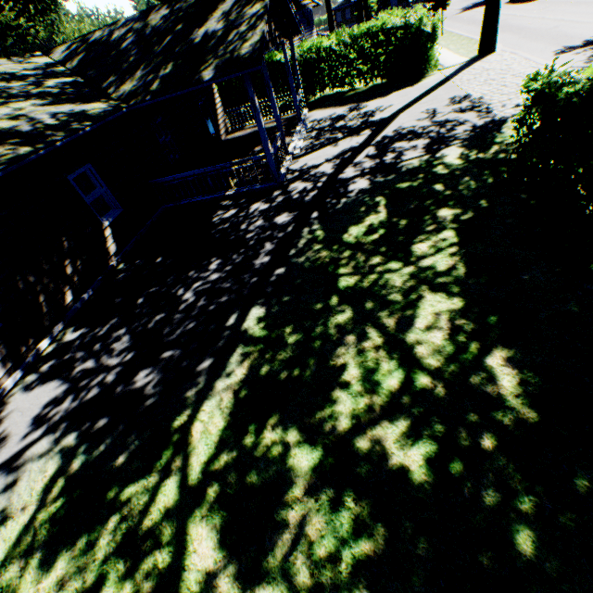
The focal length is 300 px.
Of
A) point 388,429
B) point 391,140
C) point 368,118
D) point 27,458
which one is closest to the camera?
point 388,429

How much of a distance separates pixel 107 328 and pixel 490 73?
18936 mm

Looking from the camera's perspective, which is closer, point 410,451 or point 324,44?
point 410,451

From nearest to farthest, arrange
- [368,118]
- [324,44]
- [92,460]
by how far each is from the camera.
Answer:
[92,460] → [368,118] → [324,44]

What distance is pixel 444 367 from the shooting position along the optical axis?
14.5 feet

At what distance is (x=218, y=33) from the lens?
912 centimetres

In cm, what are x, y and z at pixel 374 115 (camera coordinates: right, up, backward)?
(371, 858, -1404)

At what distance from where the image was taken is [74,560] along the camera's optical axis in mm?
3822

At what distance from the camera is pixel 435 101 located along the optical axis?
1323cm

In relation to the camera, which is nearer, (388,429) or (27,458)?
(388,429)

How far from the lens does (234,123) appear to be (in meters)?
20.8

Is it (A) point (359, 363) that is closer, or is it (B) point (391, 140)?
(A) point (359, 363)

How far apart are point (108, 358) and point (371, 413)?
18.5 ft

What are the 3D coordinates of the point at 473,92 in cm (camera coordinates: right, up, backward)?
(764, 884, -1284)

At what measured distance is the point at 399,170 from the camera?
930 cm

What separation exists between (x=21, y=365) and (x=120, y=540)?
5.15 m

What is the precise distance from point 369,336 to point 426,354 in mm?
946

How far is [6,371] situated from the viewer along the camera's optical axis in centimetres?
648

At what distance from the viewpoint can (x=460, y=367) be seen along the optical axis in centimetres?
435

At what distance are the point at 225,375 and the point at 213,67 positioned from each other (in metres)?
8.55

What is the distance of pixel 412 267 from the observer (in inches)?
240

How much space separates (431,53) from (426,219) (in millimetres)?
15138

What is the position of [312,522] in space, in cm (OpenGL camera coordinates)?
(19, -265, -348)
